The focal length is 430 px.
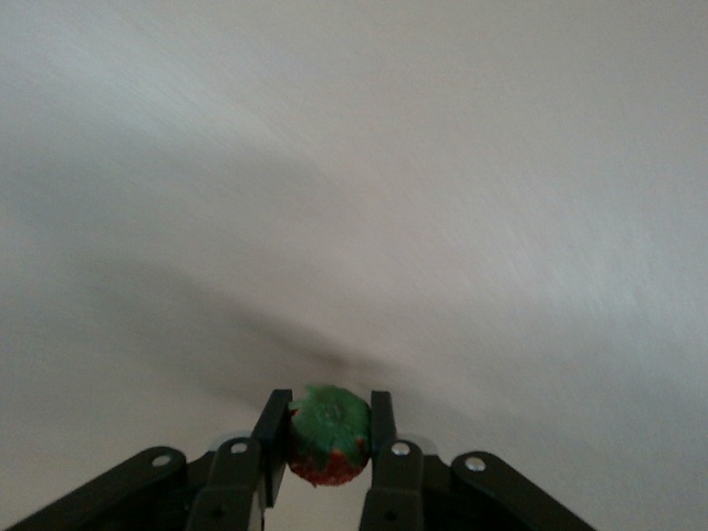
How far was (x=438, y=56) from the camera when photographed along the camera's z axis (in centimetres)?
16.1

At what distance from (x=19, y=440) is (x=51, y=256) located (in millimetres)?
82

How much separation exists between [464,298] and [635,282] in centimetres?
6.8

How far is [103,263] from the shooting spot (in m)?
0.174

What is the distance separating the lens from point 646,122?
16.1 centimetres

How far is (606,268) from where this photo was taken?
0.550 feet

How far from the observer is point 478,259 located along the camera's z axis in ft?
0.554

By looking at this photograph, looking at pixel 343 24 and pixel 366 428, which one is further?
pixel 343 24

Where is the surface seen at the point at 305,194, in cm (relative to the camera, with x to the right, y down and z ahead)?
(-2.0, -3.0, 16.8)

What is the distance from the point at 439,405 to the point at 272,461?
77mm

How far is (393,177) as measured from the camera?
0.167 meters

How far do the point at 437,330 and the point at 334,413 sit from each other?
0.192 ft

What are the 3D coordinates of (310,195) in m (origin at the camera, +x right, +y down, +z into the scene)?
(-0.018, -0.029, 0.168)

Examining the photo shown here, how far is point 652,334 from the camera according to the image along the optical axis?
0.557ft

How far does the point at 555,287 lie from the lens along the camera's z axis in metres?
0.169

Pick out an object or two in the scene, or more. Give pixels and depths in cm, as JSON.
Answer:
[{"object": "strawberry", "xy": [329, 435], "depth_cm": 12.9}]
